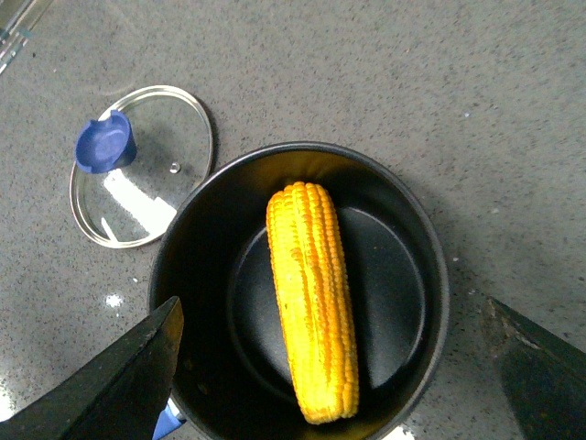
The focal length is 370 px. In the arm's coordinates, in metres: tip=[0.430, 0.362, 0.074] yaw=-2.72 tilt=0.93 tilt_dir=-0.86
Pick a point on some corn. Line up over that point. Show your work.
Corn: pixel (308, 263)
Going straight down, the gripper lands at: (387, 337)
Gap right in the image ~ -0.041 m
Gap up in the image ~ 0.043 m
Image right, in the arm's axes = (cos(yaw), sin(yaw)) = (cos(-2.72), sin(-2.72)) = (-0.912, -0.409)
Image up, in the arm's axes = (-sin(yaw), cos(yaw)) = (0.409, -0.912)
Move = gap right * image right + gap up * image up = -0.041 * (-0.912, -0.409) + 0.043 * (0.409, -0.912) = (0.055, -0.022) m
Goal = tip + move = (0.430, 0.362) + (0.055, -0.022) = (0.485, 0.340) m
Length of the move = sqrt(0.055**2 + (-0.022)**2) = 0.059 m
Already lined up (within 0.02 m)? 0.059 >= 0.02, so no
